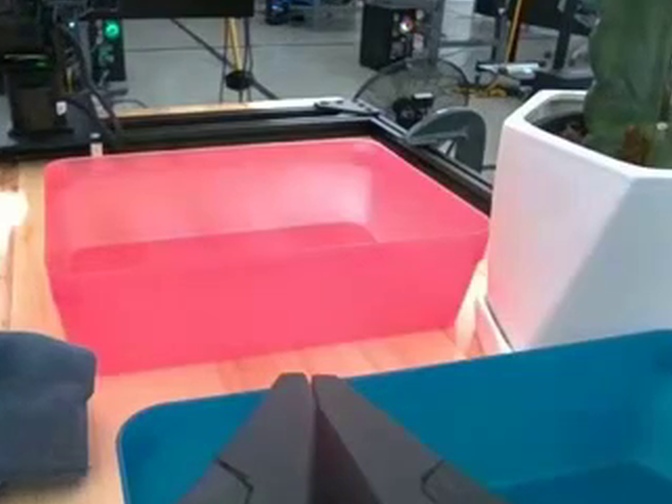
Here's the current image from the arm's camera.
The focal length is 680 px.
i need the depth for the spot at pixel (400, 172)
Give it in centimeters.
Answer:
Roughly 51.2cm.
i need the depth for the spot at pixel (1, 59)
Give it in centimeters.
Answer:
Roughly 62.1cm.
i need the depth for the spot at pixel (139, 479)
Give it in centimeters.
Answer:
Roughly 21.1cm.
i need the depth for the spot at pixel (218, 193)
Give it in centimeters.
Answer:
Roughly 51.9cm.
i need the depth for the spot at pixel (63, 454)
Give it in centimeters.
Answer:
Roughly 28.4cm.
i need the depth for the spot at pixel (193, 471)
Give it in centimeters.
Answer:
Roughly 22.2cm.
